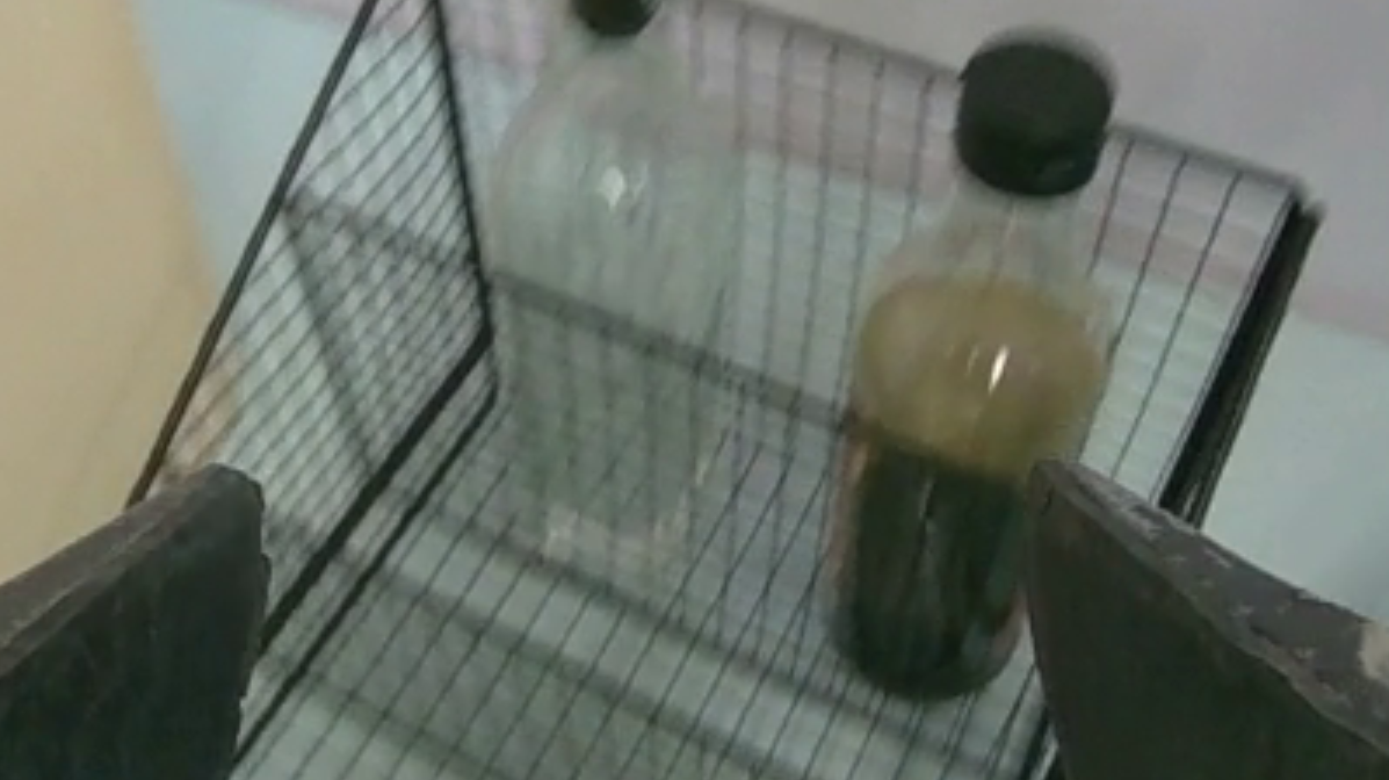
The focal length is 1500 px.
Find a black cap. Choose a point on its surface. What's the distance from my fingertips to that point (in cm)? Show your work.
Where the fingertips would meet: pixel (640, 496), depth ≈ 14.9 cm
Black cap: pixel (1039, 92), depth ≈ 30.1 cm
Ahead = object depth - fingertip depth = 30.1 - 14.9 = 15.2 cm
Right of the fingertips ≈ 8.0 cm
Down from the fingertips ≈ -6.4 cm
Straight-line distance = √(ahead² + right² + down²) = √(15.2² + 8.0² + (-6.4)²) = 18.3 cm
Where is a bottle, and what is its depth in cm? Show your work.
Position in the image: (976, 360)
Edge pixels: (862, 325), (1100, 406)
Apparent size = √((1100 - 862)² + (406 - 325)²) = 251 px
Physical size ≈ 6.1 cm
Distance = focal length × physical size / apparent size = 1500 × 6.1 / 251 = 36.5 cm
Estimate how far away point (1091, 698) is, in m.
0.13
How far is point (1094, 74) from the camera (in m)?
0.30
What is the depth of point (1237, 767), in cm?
9.7
